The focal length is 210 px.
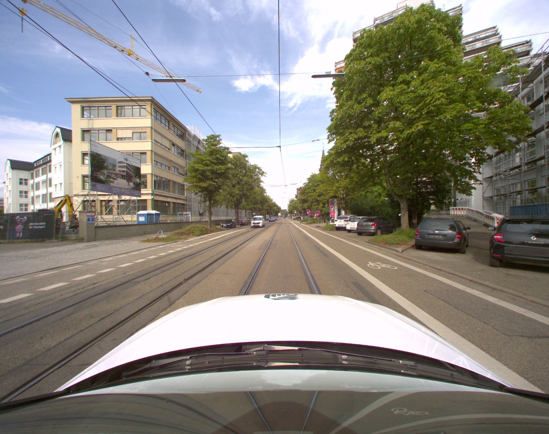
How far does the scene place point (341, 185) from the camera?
23667 millimetres

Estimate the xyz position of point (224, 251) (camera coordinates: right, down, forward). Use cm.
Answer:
(-239, 158, 910)

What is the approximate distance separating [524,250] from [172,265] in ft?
33.3

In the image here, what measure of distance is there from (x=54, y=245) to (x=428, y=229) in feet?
62.8

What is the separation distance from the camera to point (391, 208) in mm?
20695

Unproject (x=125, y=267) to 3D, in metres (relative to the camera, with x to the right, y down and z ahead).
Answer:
(-4.88, 1.64, 6.54)

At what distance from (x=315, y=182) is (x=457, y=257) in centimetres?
3658

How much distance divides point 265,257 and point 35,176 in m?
95.4

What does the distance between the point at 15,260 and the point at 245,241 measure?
9.63m

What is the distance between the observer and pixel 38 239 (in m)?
13.6

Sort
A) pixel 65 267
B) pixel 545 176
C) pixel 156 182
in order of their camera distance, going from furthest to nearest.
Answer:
pixel 156 182 > pixel 545 176 > pixel 65 267

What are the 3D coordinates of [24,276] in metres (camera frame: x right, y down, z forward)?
(-7.47, 1.77, 6.04)

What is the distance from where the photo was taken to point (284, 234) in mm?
17841

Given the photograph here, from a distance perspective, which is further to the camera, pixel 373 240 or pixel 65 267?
pixel 373 240

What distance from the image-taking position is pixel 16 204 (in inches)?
2522

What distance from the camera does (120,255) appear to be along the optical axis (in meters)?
9.19

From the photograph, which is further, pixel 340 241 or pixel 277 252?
pixel 340 241

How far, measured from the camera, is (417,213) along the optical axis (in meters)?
20.8

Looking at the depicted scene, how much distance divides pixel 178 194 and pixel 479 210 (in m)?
46.4

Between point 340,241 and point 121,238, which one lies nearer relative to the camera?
point 340,241

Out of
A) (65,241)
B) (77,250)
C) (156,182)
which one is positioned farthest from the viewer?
(156,182)

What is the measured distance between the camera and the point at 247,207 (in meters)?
55.1

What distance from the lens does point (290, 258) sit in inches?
289
